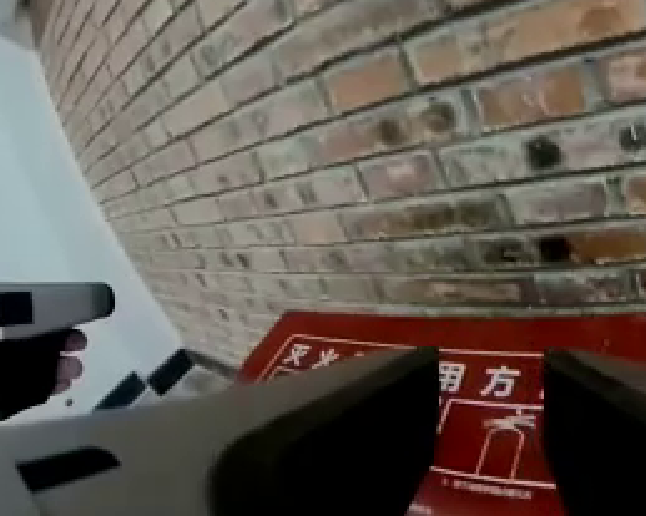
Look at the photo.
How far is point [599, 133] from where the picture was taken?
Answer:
Around 24.8 centimetres
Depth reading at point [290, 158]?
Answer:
Around 53.1 centimetres
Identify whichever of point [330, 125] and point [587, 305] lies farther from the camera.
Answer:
Point [330, 125]
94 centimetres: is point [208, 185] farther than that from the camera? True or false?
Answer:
False
